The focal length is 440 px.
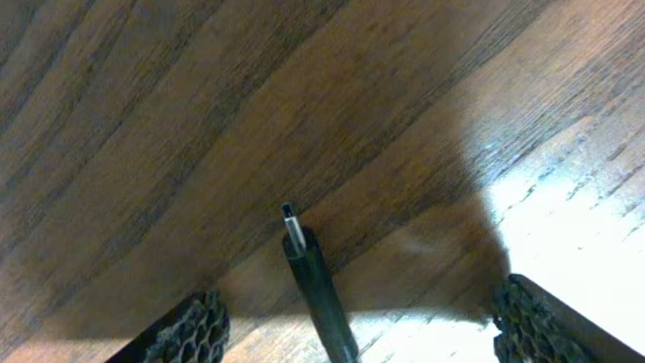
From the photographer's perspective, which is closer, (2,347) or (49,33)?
(49,33)

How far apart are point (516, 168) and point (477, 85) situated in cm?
1.9

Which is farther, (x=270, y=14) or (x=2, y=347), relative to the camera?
(x=2, y=347)

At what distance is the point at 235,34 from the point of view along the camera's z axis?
80 millimetres

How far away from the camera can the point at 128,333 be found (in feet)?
0.33

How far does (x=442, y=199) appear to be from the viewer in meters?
0.09

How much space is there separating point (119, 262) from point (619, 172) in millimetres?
106

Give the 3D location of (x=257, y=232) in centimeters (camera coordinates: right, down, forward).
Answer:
(-1.3, 1.1, 9.3)

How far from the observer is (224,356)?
0.339ft

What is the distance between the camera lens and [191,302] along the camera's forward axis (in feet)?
0.30

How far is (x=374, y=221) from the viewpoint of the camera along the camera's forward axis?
0.09 meters

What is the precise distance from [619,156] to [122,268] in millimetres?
105

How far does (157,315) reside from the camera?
0.329ft

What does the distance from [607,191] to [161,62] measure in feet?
0.30

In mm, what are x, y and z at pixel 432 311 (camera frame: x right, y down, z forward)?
(25, 29, 98)

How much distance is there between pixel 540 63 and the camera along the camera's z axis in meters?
0.08

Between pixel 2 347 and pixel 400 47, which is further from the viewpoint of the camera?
pixel 2 347

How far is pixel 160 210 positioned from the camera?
0.09 meters

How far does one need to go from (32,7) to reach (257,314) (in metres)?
0.07

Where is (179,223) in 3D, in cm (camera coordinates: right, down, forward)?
(-2.9, 0.8, 9.3)
